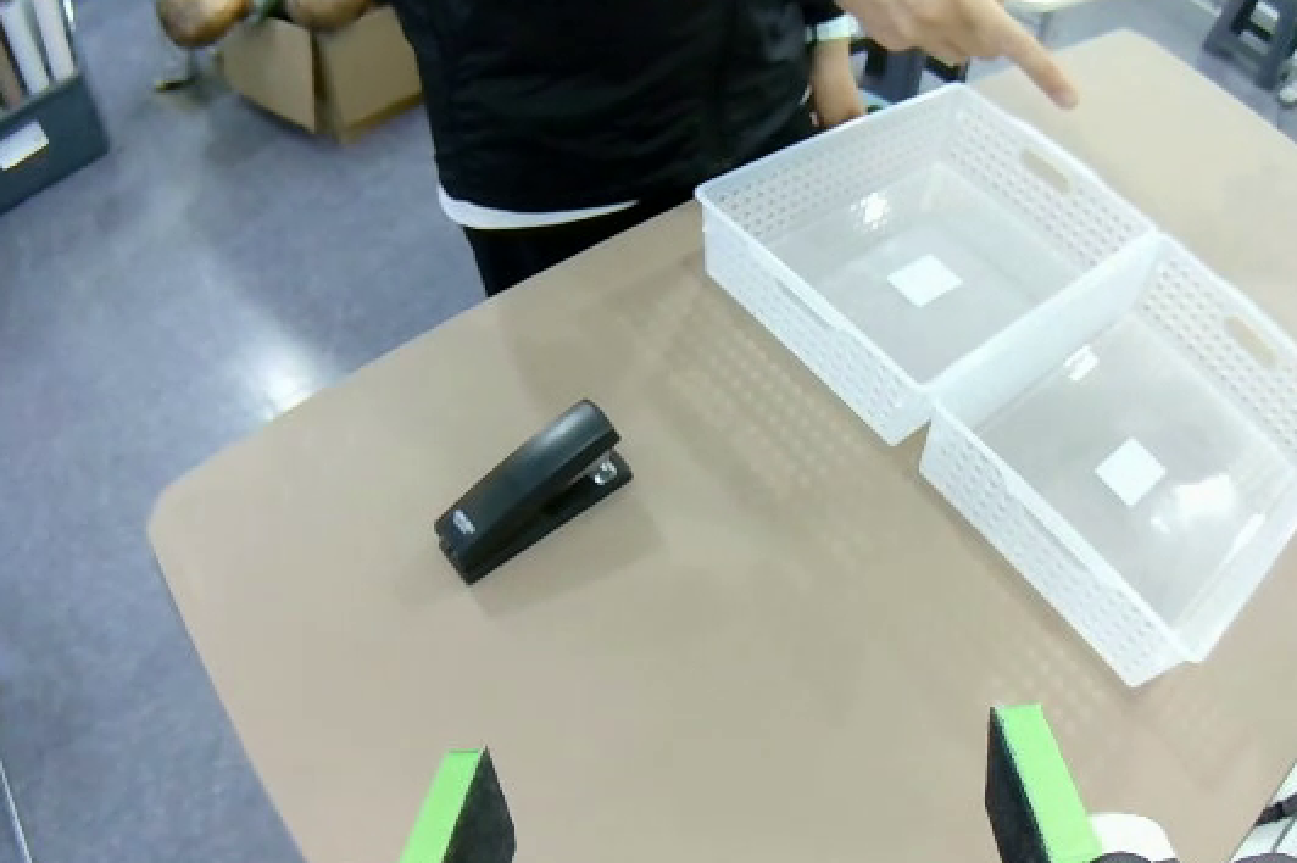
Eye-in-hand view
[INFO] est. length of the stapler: 5 in
